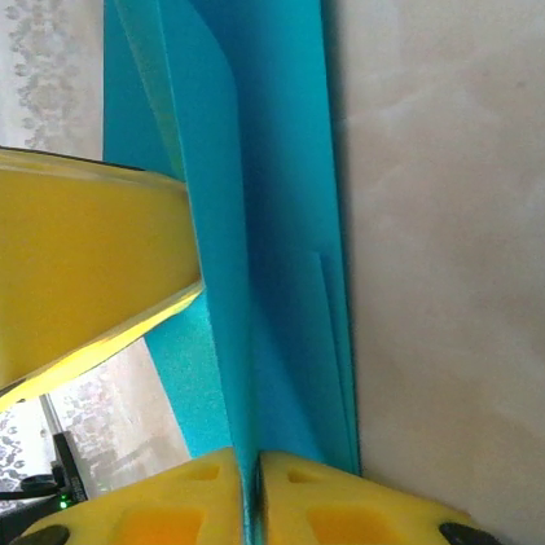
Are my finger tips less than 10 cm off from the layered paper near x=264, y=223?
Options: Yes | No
Yes
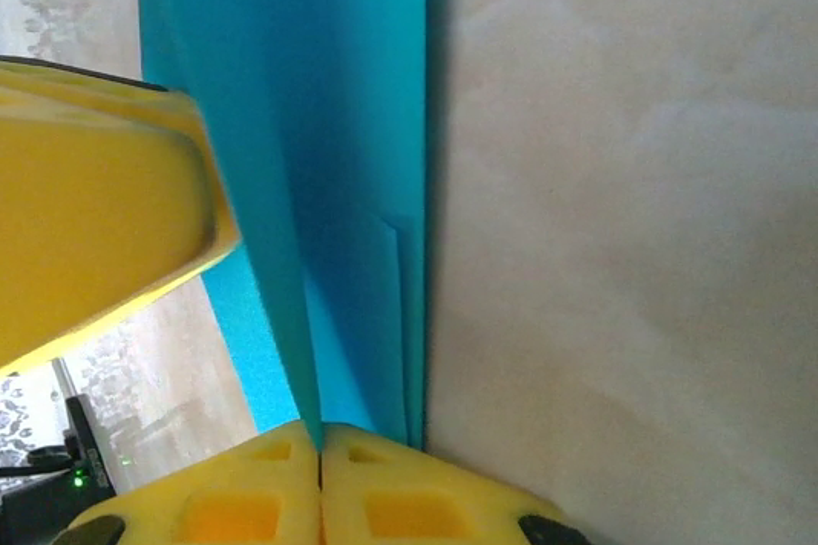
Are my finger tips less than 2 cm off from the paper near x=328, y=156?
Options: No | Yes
No
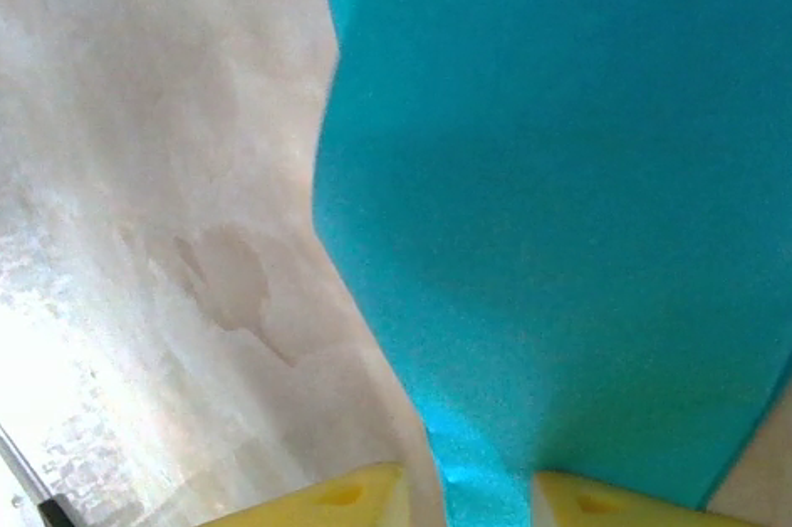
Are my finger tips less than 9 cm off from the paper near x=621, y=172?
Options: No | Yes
Yes
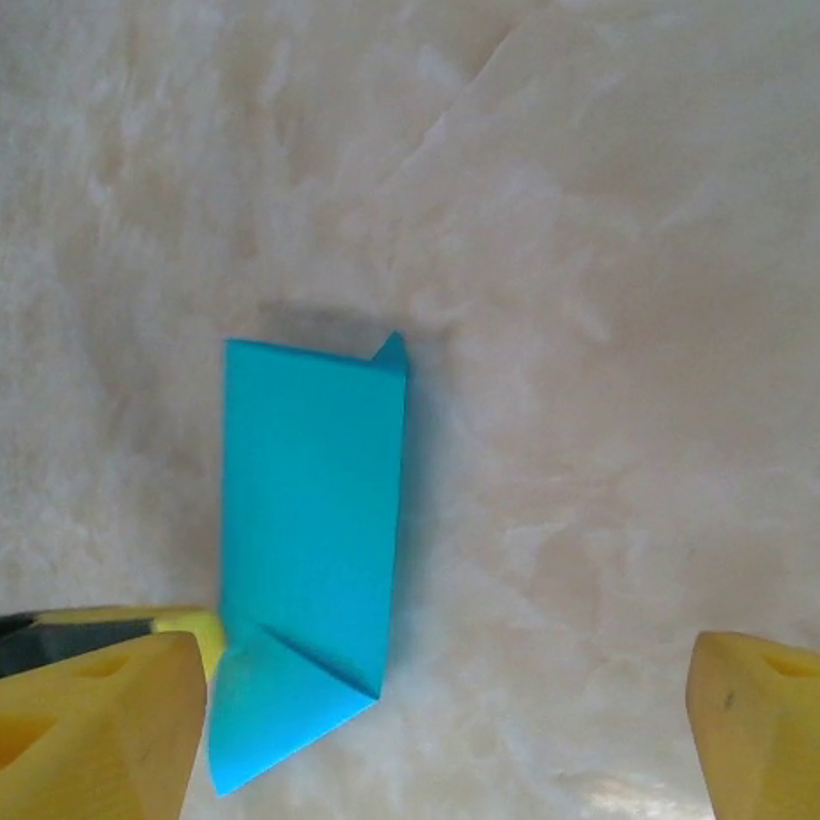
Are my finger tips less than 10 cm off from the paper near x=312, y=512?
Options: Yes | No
No
